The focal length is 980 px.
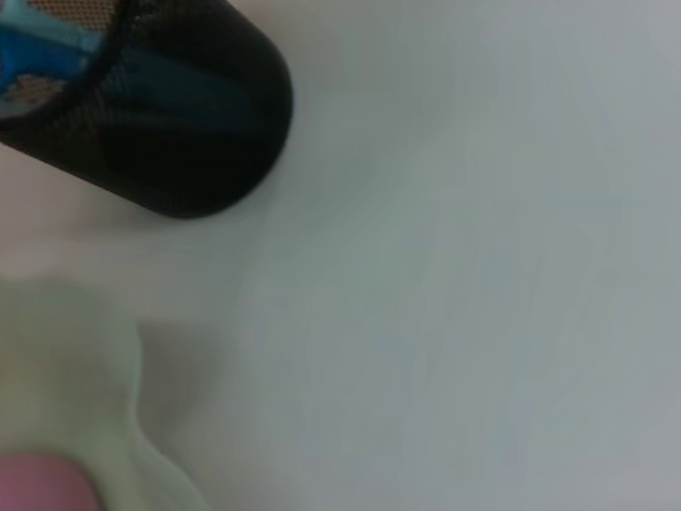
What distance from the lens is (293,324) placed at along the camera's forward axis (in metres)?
0.335

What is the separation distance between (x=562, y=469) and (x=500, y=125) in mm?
110

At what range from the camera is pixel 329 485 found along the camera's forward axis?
0.316m

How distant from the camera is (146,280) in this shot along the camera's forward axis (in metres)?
0.363

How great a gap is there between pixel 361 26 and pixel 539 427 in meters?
0.153

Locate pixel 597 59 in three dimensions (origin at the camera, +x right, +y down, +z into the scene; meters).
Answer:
(0.081, -0.062, 0.311)

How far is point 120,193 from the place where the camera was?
1.118ft

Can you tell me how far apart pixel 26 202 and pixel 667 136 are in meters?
0.245

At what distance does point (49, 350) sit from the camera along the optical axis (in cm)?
34.2

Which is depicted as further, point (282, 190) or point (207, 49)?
point (282, 190)

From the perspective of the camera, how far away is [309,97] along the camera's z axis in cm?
35.3

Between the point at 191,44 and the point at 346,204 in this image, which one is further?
the point at 346,204

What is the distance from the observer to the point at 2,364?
362 millimetres

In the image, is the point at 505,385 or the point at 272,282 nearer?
the point at 505,385

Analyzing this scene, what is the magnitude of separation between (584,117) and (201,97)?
0.394ft

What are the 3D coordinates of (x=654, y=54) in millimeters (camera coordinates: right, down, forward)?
(96, -62, 304)

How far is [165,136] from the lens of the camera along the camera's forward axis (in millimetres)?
305

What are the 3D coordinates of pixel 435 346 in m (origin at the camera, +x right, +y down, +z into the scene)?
(0.030, 0.029, 0.311)

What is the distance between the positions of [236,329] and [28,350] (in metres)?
0.074

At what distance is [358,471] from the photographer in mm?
313

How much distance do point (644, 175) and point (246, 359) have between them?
5.65 inches
